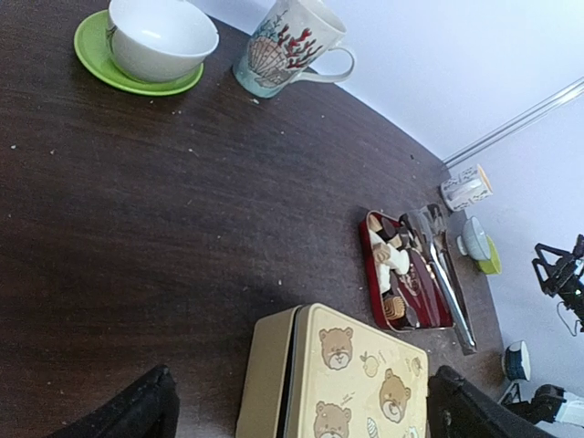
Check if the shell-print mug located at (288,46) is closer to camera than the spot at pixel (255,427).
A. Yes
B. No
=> B
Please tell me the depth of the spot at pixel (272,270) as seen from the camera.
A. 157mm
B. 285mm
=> B
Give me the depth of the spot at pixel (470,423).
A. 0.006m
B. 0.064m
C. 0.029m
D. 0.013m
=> B
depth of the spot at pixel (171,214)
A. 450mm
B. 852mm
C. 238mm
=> C
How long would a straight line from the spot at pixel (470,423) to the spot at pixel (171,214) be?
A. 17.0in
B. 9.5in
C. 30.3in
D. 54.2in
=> B
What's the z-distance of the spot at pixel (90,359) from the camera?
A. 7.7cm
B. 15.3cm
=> B
